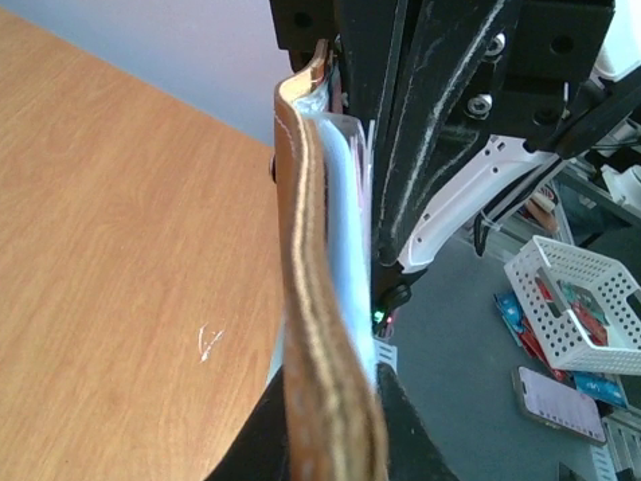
In this picture, how far from the camera is the point at (368,55)? Give it in millimeters. Tell me briefly. Answer: Close to 123 millimetres.
Please tell me the depth of the point at (187,194) as seen from the camera. Give it in millimeters. Answer in a sentence. Answer: I'd say 692 millimetres.
Tell me the distance between the camera and the point at (329,464). Give it in millimeters. Answer in a sentence. Answer: It's about 69 millimetres away.
